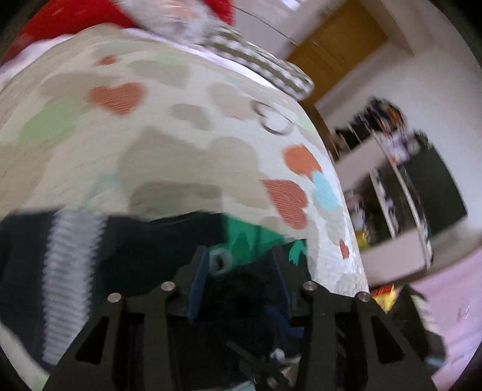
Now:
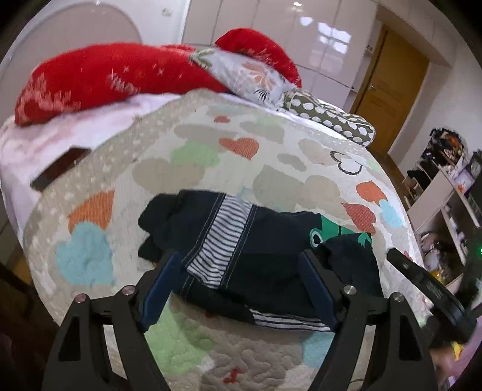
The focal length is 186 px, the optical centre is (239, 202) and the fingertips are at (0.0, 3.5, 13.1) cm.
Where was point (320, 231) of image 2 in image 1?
[226, 246]
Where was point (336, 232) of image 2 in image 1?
[251, 242]
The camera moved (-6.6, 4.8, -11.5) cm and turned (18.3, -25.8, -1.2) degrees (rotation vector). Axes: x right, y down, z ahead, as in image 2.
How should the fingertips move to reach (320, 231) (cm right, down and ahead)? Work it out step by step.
Match in image 1: (226, 246)
Lens distortion: small
Corrected for the turn = (226, 246) rotated by (-18.3, 25.8, 1.2) degrees = (317, 325)
Disparity in y = 325 - 231 = 94 px
Pixels from centre = 325 - 202 = 123 px
Depth = (focal length * move down - pixels from centre * move ahead) / disparity = (186 * 4.8 - 123 * (-11.5)) / 94 = (892.8 - (-1414.5)) / 94 = 2307.3 / 94 = 24.5 cm
Right of the camera: about 11.6 cm
Down from the camera: about 4.1 cm
From the fingertips = (right, down, depth) - fingertips = (11.6, 4.1, 24.5) - (0.0, 3.5, 13.1) = (11.6, 0.6, 11.4) cm
Between the fingers? no
